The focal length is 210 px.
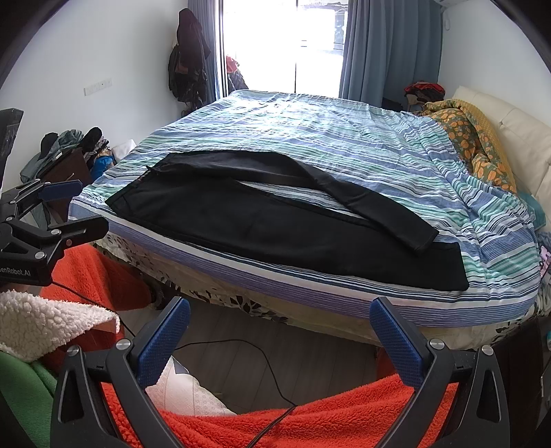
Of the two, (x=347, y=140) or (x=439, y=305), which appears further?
(x=347, y=140)

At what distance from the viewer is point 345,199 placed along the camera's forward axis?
0.498 meters

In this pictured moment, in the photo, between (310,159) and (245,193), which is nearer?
(245,193)

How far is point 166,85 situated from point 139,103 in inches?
19.86

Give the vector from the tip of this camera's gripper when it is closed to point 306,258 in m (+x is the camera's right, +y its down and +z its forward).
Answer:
(0.050, 0.000, 0.247)

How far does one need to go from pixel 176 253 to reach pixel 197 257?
58mm

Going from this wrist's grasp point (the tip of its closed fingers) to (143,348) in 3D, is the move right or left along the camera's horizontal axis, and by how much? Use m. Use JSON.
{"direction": "left", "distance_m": 0.057}

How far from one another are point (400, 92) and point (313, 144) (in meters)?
2.122

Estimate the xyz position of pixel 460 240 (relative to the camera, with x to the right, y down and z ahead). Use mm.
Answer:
(475, 7, 401)

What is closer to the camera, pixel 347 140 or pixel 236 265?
pixel 236 265

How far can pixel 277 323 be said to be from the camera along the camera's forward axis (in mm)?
769

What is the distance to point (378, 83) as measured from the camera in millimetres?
1682

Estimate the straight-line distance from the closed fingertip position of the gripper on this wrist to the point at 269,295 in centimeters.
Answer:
28.4

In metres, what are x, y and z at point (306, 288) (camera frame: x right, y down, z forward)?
(0.049, 0.088, 0.362)

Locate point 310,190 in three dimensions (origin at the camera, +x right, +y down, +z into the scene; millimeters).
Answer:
(84, -124, 540)

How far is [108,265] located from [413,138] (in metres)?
1.412

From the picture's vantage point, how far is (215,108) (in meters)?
1.180

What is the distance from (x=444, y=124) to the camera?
0.772 metres

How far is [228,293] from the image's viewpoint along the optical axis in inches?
20.56

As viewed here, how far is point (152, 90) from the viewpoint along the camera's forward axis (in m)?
1.723

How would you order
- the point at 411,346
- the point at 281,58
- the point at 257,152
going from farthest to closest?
the point at 281,58
the point at 257,152
the point at 411,346

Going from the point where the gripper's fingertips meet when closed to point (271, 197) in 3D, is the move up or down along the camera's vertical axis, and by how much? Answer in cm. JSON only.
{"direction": "up", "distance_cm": 13.1}

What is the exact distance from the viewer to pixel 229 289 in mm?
507

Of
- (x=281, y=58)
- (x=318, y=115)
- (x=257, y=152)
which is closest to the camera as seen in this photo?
(x=257, y=152)

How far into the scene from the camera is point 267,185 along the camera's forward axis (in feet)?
1.793

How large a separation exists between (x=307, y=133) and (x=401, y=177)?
454 millimetres

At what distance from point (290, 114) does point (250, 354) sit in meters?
1.232
